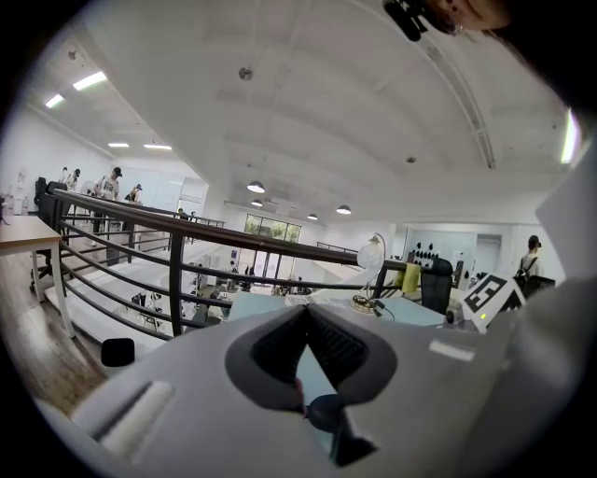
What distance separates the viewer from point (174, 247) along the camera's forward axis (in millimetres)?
562

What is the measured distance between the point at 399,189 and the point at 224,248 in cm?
772.5

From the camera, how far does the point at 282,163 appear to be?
163.30 inches

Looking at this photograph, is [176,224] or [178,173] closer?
[176,224]

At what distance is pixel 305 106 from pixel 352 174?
7.985ft

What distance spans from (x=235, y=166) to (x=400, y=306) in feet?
18.482

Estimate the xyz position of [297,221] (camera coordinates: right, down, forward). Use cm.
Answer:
(-14.3, -72.4, 697.3)

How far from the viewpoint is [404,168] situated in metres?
2.963

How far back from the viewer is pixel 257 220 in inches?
253.27

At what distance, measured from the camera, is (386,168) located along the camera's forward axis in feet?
10.691

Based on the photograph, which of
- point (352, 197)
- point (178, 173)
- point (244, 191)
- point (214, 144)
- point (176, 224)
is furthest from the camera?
point (244, 191)

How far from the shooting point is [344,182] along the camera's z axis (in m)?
4.475

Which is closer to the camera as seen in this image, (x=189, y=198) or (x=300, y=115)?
(x=300, y=115)

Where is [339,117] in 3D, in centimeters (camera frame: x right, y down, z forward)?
(79.1, -240.9, 226.6)

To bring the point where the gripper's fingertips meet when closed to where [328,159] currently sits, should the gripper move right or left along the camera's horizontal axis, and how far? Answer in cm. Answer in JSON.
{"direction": "right", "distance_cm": 80.2}

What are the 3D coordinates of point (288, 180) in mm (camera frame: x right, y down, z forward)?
(-420, -2078, 5010)

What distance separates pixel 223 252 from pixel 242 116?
19.138ft

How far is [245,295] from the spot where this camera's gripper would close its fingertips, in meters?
0.538

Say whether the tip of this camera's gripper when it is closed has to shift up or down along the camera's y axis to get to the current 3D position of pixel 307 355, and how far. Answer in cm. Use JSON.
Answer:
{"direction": "down", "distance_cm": 26.1}

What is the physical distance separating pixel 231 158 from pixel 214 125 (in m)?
1.678

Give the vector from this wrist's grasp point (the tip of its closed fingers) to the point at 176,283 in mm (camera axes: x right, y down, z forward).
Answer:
(-652, 194, 460)

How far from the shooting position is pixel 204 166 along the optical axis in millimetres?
3041

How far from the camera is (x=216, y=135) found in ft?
8.973

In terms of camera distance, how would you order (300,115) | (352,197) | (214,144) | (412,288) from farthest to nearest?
(352,197), (214,144), (300,115), (412,288)

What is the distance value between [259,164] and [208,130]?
2.071 meters

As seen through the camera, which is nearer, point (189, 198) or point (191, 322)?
point (191, 322)

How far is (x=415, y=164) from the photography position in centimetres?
269.2
